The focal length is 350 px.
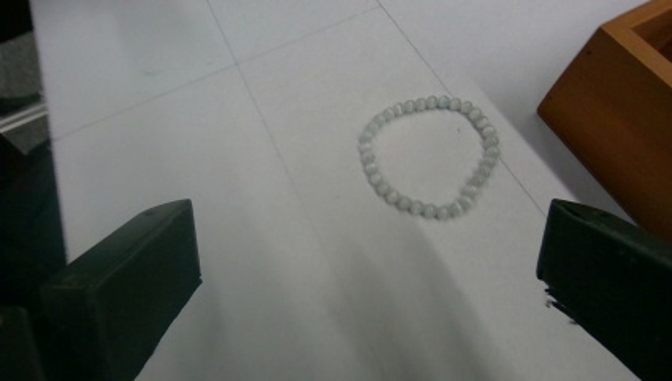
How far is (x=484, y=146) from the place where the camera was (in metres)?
0.162

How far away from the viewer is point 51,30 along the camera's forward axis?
21.5 cm

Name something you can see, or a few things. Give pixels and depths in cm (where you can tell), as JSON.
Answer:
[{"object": "white bead bracelet", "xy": [428, 156]}, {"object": "wooden compartment box", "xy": [618, 103], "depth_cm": 12.7}]

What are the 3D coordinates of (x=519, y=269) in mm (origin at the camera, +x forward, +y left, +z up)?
(140, -75, -32)

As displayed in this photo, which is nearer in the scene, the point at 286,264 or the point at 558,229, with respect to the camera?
the point at 558,229

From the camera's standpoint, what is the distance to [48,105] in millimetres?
192

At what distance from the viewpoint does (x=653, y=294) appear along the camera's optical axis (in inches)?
2.44

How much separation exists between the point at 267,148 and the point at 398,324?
101 mm

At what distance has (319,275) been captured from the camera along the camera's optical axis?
146mm

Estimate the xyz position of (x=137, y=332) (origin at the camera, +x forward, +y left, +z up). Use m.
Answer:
(0.063, 0.037, -0.026)

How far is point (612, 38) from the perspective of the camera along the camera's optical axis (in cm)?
11.9

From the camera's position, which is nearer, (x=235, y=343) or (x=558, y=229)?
(x=558, y=229)

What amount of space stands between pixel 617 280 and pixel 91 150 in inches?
8.58

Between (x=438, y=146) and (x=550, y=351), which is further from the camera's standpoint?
(x=438, y=146)

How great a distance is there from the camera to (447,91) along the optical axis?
177 millimetres

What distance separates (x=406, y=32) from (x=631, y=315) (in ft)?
0.562

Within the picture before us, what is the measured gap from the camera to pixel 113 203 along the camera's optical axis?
16.6 centimetres

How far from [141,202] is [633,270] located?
0.180 meters
